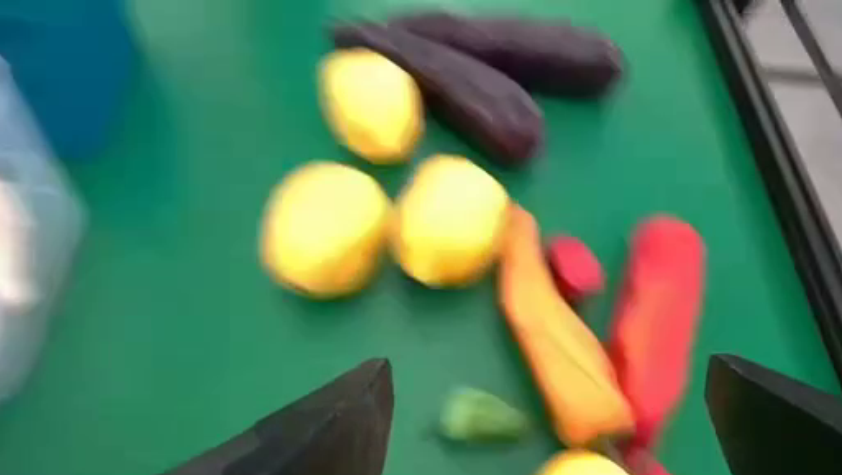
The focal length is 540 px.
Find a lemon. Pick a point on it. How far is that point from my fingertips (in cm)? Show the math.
Where the fingertips would meet: at (542, 387), depth ≈ 10.9 cm
Lemon: at (325, 221), depth ≈ 24.3 cm
Forward = object depth - fingertip depth = 24.3 - 10.9 = 13.4 cm
Right of the fingertips ≈ -8.5 cm
Down from the fingertips ≈ -5.3 cm
Total distance = sqrt(forward^2 + right^2 + down^2) = sqrt(13.4^2 + (-8.5)^2 + (-5.3)^2) = 16.7 cm
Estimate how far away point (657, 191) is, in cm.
35.5
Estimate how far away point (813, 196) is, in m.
0.340
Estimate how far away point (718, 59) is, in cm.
43.3
